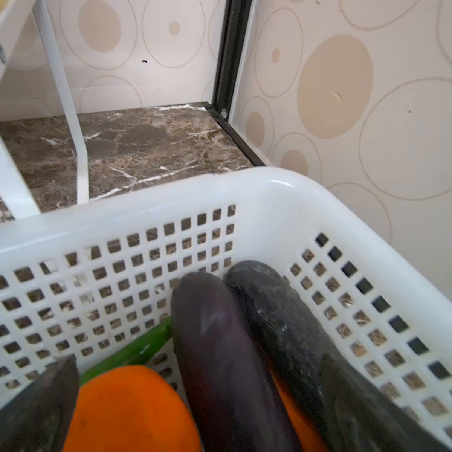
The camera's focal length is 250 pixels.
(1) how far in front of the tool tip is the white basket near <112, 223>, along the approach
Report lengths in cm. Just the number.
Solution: 5.2
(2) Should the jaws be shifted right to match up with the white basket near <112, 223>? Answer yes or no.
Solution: no
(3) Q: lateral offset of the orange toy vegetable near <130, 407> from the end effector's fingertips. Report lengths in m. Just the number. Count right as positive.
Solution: -0.031
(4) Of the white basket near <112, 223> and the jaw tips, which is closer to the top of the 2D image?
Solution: the white basket near <112, 223>
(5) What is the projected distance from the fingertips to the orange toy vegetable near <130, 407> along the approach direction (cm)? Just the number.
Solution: 0.7
